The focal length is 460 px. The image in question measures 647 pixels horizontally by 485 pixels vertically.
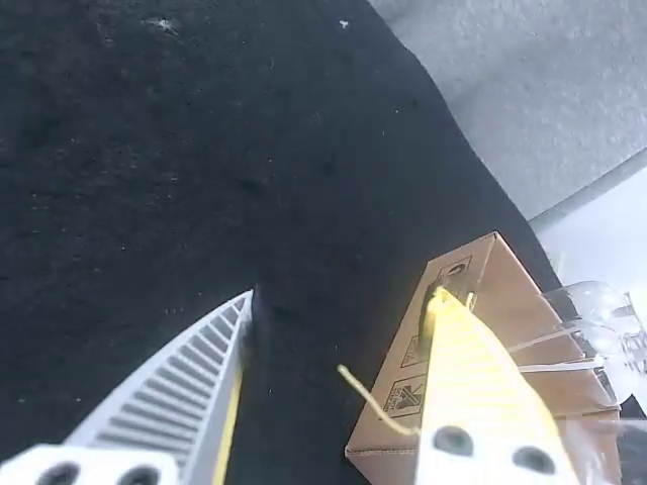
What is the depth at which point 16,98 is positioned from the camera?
0.160 metres

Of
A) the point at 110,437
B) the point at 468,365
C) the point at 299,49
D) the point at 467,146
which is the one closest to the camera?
the point at 110,437

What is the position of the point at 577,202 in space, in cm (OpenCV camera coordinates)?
(31.0, -3.9, 53.9)

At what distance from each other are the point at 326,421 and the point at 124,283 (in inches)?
4.10

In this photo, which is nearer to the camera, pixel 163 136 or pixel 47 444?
pixel 47 444

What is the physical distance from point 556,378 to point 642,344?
0.138 feet

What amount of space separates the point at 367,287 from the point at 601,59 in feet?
1.217

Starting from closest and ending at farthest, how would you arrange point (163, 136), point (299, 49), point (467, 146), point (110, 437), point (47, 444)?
1. point (110, 437)
2. point (47, 444)
3. point (163, 136)
4. point (299, 49)
5. point (467, 146)

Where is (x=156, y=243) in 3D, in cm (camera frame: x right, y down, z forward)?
(-6.0, 0.3, 17.7)

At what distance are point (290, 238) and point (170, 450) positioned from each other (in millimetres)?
153

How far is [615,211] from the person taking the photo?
20.57 inches

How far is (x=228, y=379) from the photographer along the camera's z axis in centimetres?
9.9

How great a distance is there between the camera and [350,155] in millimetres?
286

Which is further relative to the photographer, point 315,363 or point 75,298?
point 315,363

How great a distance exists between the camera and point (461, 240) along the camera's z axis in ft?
1.117

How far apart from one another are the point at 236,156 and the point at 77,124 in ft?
0.232

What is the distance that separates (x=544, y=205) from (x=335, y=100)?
1.192 ft

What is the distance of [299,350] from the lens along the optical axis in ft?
0.674

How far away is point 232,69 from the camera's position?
0.241 metres

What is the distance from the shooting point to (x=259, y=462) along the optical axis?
6.88 inches

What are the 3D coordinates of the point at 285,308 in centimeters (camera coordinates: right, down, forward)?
(-1.2, 3.3, 20.8)

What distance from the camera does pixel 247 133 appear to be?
9.11 inches

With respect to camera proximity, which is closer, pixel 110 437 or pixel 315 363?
pixel 110 437
